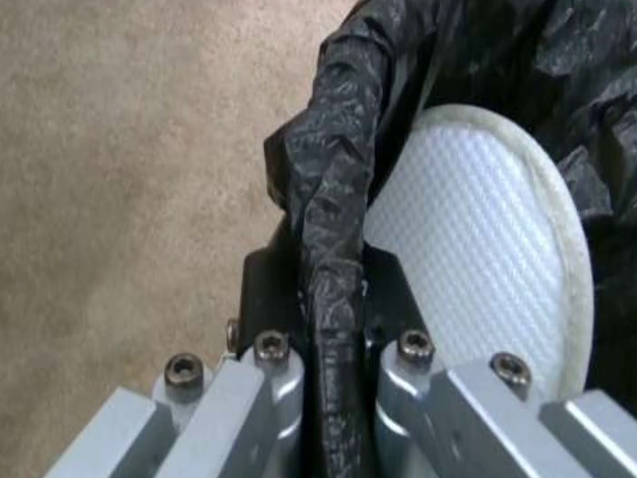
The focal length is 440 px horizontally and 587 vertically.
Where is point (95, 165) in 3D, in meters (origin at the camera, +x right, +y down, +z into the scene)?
(-0.253, -0.062, 0.475)

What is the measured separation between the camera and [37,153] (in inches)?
17.86

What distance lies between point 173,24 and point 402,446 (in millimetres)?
578

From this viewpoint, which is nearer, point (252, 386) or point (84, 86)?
point (252, 386)

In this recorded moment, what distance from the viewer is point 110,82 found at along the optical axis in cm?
51.2

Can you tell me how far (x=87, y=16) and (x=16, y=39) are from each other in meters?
0.085

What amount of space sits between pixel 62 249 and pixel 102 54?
0.200 m

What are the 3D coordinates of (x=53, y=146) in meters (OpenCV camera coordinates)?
(-0.297, -0.078, 0.463)

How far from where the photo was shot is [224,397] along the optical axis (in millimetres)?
79

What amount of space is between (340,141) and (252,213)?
0.412 meters

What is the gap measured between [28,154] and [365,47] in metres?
0.450

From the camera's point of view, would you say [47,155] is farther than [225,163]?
No

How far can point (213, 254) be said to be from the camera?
49.6 centimetres

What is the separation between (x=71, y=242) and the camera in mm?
440

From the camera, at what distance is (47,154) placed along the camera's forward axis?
457 millimetres

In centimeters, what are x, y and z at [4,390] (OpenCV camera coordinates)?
(-29.3, 10.6, 37.7)

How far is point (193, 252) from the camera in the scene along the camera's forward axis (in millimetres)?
488

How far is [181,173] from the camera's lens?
1.678 feet

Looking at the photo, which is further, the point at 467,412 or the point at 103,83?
the point at 103,83

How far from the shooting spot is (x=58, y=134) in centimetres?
46.9

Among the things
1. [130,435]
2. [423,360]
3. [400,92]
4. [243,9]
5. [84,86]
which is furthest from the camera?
[243,9]

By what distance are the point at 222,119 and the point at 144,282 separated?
191 millimetres

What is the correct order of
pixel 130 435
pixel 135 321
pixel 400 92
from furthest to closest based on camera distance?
pixel 135 321 → pixel 400 92 → pixel 130 435
